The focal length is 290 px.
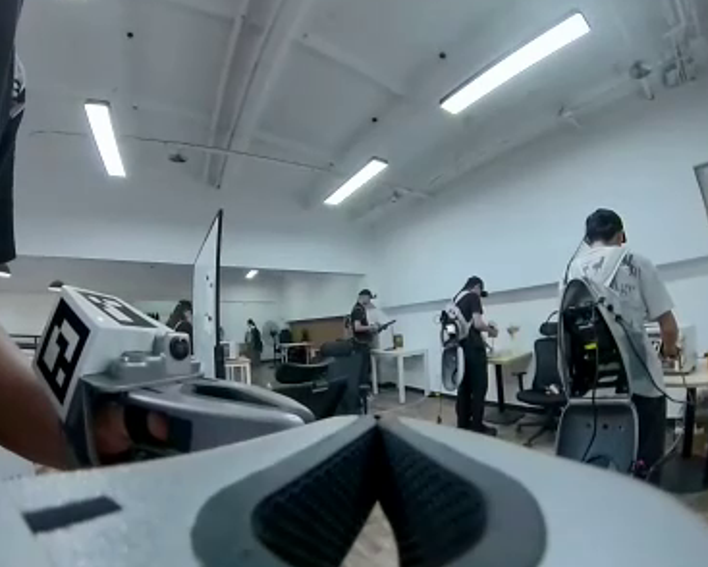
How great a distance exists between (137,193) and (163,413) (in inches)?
195.41

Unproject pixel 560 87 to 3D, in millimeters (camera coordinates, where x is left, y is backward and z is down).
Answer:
(-1992, -2133, -1942)

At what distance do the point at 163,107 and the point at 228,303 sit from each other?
3.422m

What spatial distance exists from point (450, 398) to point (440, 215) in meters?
2.750

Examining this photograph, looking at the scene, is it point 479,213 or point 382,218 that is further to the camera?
point 382,218

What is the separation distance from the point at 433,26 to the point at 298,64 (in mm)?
1271

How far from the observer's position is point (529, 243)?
2.999 m

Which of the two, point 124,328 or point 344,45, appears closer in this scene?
point 124,328

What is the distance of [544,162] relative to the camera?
276.5 cm

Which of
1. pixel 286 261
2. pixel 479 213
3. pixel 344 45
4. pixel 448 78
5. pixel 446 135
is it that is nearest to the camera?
pixel 344 45

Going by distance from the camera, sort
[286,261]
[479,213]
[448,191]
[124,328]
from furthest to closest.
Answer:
[286,261], [448,191], [479,213], [124,328]

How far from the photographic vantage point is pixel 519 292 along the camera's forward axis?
3.132m

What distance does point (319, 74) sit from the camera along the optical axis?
8.174 ft

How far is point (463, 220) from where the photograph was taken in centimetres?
381.6

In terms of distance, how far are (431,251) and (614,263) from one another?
3443mm

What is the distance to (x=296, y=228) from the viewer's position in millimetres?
4918

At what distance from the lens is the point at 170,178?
3.975 metres

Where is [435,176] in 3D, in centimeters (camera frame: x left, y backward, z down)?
(-111.1, -380.9, -149.7)

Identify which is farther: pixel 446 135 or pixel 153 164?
pixel 153 164

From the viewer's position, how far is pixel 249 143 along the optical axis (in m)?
3.514

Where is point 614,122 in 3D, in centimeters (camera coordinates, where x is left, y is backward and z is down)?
(-258.6, -205.6, -163.9)

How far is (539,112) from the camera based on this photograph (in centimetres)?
241.2

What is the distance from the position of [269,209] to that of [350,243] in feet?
5.179
